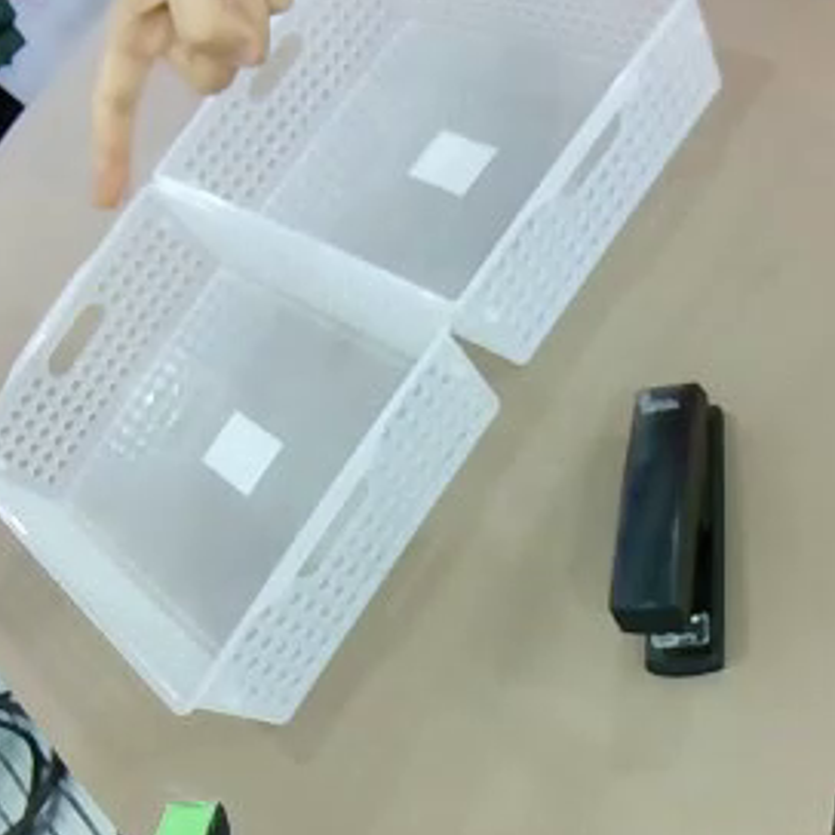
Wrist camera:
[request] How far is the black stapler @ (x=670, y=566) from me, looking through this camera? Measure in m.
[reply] 0.412 m.
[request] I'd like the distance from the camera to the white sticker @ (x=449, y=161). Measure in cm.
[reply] 63.4 cm.
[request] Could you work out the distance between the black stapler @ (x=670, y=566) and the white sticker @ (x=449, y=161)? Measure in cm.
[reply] 33.0 cm.
